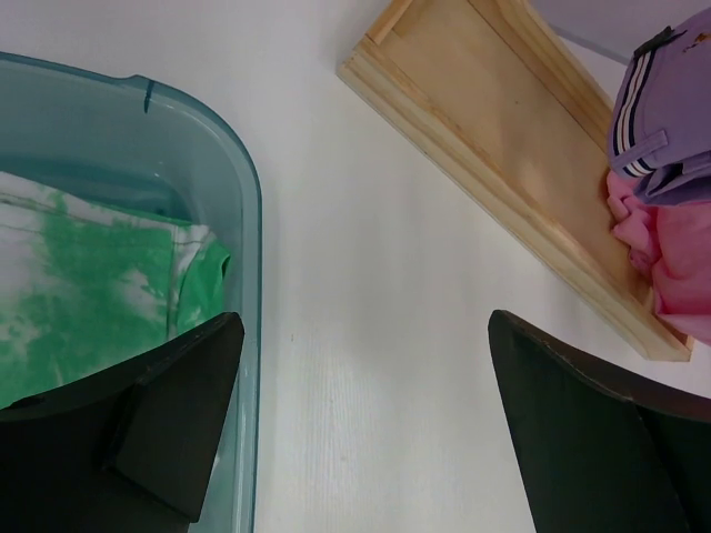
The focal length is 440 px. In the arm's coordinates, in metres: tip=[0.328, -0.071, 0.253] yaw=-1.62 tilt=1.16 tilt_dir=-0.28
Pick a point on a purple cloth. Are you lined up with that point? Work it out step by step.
Purple cloth: at (660, 132)
Where the gripper would land if lowered straight down: (253, 345)
Gap right in the image ≈ 0.298 m
Gap up in the image ≈ 0.176 m
Image right, in the arm's axes = (cos(yaw), sin(yaw)) = (cos(-1.62), sin(-1.62)) = (-0.049, -0.999)
Image up, in the arm's axes = (-sin(yaw), cos(yaw)) = (0.999, -0.049)
Move = gap right × image right + gap up × image up = 0.298 × (-0.049, -0.999) + 0.176 × (0.999, -0.049) = (0.161, -0.306) m
Target = tip + move = (0.328, -0.071) + (0.161, -0.306) = (0.489, -0.377) m
Length of the move = √(0.161² + (-0.306)²) = 0.346 m
Lined up (within 0.02 m)? 0.346 ≥ 0.02, so no
